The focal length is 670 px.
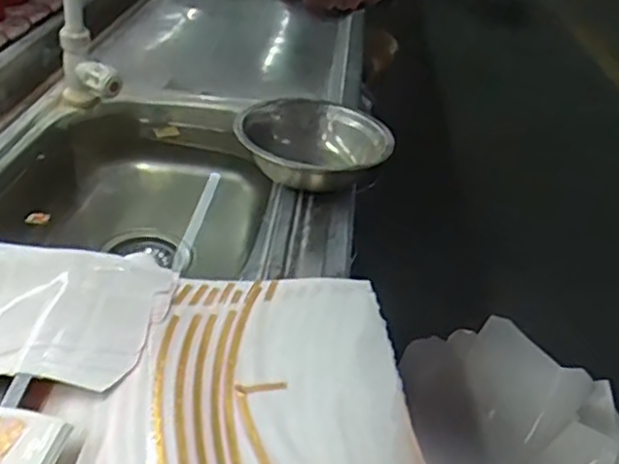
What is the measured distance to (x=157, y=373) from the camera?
17.88 inches

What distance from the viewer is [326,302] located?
52.2 cm

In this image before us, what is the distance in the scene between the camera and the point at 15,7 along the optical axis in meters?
1.185

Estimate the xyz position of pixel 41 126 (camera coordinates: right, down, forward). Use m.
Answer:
(-0.339, -0.133, 0.831)

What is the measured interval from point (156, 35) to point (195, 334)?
1.155 m

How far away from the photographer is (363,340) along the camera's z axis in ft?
1.616

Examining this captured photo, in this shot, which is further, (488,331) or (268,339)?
(488,331)

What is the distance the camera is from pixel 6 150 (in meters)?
0.761

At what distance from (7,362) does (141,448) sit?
124mm

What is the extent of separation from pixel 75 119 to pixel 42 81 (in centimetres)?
18.3

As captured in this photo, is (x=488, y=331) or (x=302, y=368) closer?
(x=302, y=368)

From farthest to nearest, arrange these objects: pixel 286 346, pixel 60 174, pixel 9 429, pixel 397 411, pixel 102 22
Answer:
pixel 102 22 > pixel 60 174 > pixel 286 346 > pixel 397 411 > pixel 9 429

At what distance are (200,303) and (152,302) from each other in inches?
1.48

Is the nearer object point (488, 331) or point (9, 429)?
point (9, 429)

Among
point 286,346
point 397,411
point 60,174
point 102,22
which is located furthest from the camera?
point 102,22

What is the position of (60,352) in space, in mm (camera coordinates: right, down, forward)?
(-172, 84, 456)

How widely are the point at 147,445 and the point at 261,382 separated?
0.088 m

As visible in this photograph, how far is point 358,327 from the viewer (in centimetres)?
50.4

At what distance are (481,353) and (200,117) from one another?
53.2cm

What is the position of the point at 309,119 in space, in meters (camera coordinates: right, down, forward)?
(-0.001, -0.130, 0.764)

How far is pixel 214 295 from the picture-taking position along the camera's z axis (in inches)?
20.86

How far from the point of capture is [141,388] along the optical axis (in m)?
0.442

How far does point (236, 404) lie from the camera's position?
1.443 ft
